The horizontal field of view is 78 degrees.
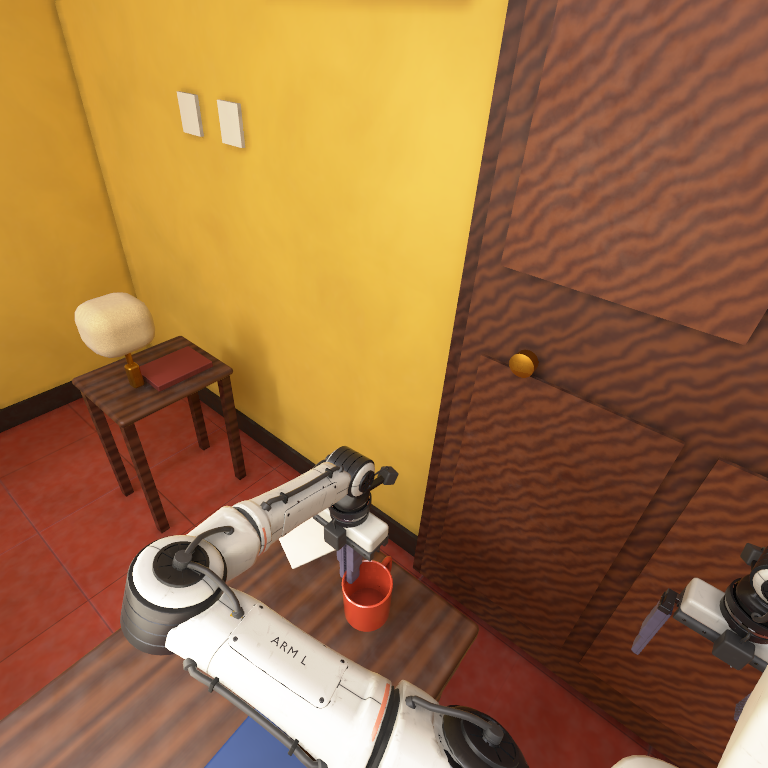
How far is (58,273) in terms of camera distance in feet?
7.242

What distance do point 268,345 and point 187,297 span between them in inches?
22.44

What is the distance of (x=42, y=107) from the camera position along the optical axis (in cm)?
191.1

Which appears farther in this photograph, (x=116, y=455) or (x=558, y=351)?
(x=116, y=455)

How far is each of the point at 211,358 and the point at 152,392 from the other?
10.47 inches

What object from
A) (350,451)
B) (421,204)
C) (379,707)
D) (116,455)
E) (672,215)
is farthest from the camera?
(116,455)

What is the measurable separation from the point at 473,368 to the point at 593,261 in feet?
1.322

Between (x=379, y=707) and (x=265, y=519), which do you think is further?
(x=265, y=519)

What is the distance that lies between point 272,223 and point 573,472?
119.3 cm

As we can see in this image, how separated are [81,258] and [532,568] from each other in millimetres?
2375

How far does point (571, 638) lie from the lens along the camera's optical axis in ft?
4.626

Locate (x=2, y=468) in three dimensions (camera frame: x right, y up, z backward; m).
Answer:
(-1.711, -0.379, -2.108)

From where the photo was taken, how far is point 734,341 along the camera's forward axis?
31.33 inches

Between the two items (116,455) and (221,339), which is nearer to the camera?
(116,455)

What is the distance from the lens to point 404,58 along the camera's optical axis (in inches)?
40.64

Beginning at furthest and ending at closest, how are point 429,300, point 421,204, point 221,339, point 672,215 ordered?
1. point 221,339
2. point 429,300
3. point 421,204
4. point 672,215

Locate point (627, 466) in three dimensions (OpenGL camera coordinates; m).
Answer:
(0.531, -0.180, -1.026)

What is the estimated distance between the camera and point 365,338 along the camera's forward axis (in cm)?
151.6

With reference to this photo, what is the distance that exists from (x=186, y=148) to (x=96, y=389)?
912 millimetres

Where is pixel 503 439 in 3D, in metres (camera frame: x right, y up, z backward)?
(0.310, -0.144, -1.218)

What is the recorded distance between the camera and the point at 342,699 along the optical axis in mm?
396

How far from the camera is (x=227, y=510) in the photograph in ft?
1.719

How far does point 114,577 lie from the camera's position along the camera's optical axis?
68.17 inches
